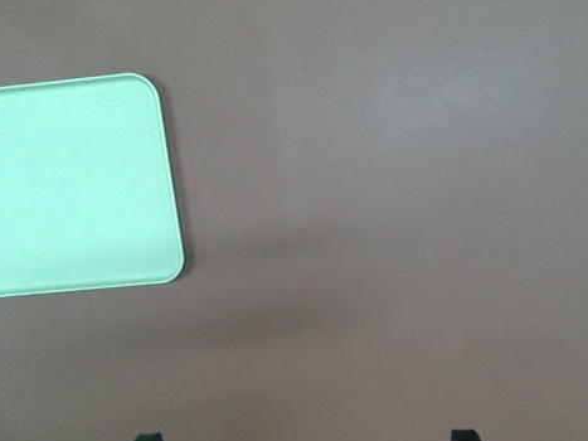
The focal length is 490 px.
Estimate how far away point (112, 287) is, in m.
0.657
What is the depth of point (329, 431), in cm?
69.0
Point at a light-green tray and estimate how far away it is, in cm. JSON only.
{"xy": [56, 198], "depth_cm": 63.2}
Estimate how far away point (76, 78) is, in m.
0.602
